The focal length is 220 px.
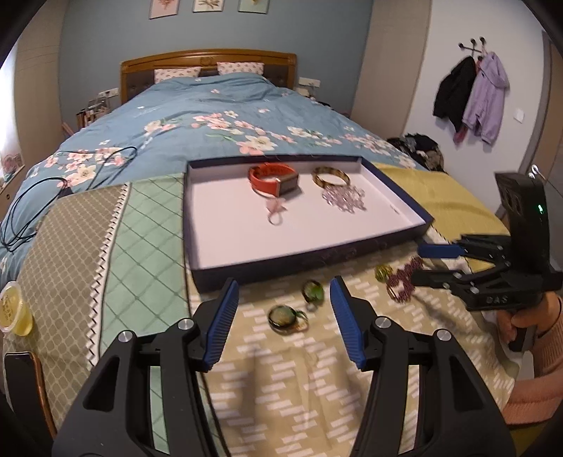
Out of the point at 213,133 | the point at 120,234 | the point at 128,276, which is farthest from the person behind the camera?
the point at 213,133

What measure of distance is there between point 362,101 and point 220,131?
231.4 cm

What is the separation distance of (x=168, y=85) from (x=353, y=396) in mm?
2030

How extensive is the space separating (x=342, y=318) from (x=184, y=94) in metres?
1.56

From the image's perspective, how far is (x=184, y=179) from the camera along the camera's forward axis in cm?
23.0

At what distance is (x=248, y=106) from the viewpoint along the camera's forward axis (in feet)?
3.57

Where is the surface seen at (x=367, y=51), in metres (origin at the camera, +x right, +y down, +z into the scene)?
(0.991, -2.084, 1.798)

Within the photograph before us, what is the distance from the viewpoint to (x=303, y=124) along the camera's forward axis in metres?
0.94

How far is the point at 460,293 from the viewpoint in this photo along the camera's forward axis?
0.424 ft

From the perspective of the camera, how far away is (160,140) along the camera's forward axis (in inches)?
19.61

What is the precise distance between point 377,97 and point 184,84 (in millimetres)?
1952

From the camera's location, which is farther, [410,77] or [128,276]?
[410,77]

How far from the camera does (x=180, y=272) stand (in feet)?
0.56

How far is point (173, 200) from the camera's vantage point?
24.5 cm

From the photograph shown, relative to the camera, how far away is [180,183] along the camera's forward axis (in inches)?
10.73

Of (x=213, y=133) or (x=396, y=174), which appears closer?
(x=396, y=174)

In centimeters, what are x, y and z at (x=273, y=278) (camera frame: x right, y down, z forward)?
(-0.9, 4.4, 18.2)

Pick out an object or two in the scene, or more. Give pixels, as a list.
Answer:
- green rings [286,318]
